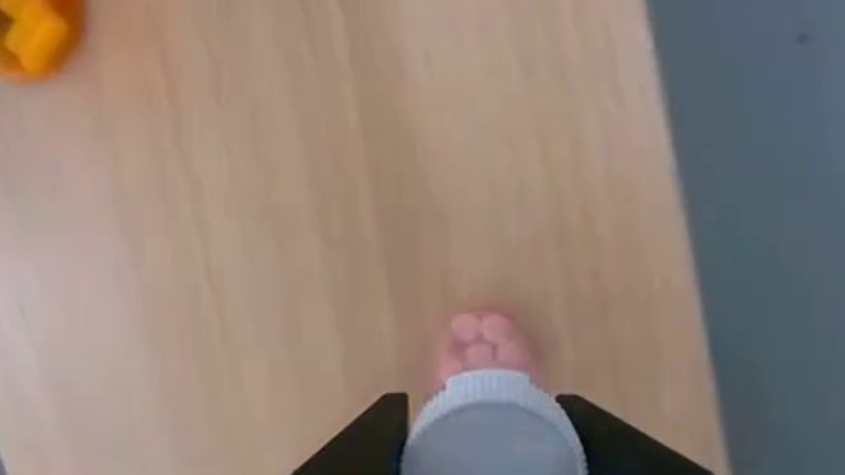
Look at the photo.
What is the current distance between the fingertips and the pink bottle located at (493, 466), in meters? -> 0.026
